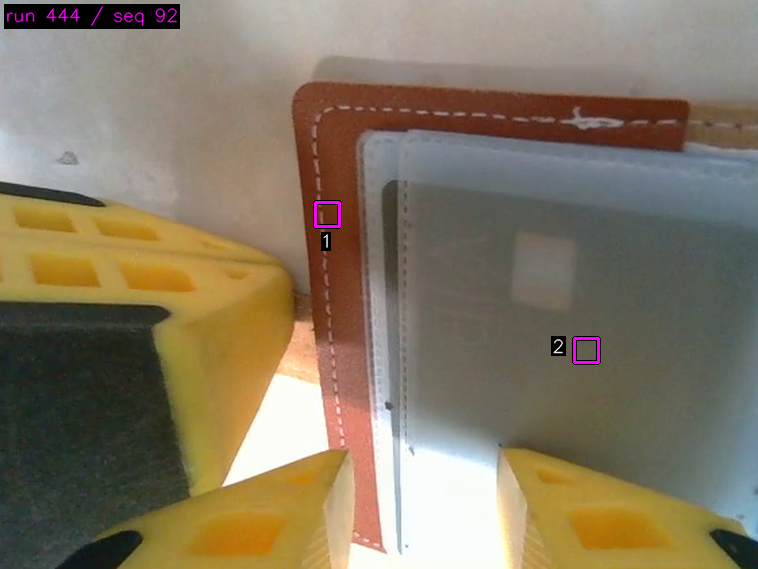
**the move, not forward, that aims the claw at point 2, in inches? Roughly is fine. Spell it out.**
Right one inch / up one inch.

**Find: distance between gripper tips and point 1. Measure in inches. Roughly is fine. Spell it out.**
Two inches.

